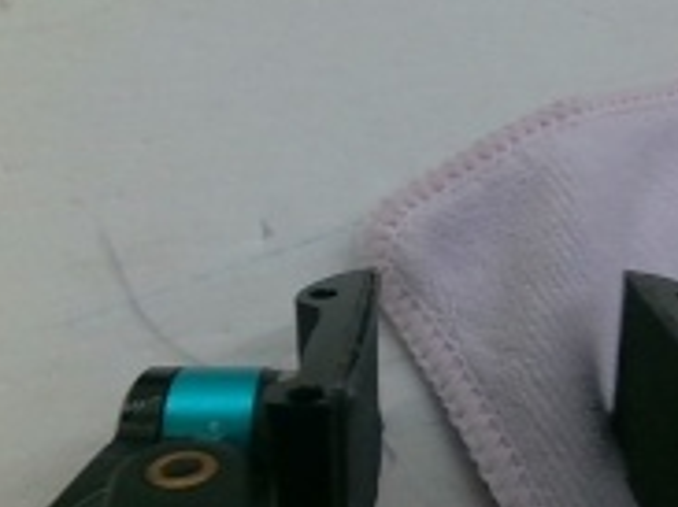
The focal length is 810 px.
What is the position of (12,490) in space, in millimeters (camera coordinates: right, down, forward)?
(-41, 30, 104)

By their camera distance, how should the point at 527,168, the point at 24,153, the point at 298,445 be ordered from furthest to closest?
the point at 24,153 → the point at 527,168 → the point at 298,445

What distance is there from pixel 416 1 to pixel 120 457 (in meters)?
0.112

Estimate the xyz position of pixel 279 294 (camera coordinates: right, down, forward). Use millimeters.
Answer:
(-8, 6, 120)

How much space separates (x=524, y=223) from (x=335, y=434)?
0.050 metres

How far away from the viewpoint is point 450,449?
0.314 ft

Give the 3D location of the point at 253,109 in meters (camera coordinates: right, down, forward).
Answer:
(-0.014, -0.024, 0.141)

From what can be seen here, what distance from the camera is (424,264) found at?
4.05 inches

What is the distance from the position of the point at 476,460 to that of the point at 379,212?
40mm

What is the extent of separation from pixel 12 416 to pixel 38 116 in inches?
2.14

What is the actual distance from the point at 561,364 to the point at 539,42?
0.259 ft

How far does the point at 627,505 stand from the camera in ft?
0.281

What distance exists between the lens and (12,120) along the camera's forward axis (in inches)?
5.52

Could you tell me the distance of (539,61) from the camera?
5.85 inches

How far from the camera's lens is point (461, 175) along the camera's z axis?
0.115 metres

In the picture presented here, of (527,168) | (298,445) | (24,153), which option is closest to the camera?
(298,445)

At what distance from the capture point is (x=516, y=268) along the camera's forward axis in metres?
0.103

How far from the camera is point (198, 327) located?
0.117 metres

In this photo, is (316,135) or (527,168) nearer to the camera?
(527,168)

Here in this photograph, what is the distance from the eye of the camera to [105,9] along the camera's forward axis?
0.511ft

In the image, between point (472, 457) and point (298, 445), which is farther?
point (472, 457)

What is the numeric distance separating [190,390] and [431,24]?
0.100 meters

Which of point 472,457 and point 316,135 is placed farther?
point 316,135
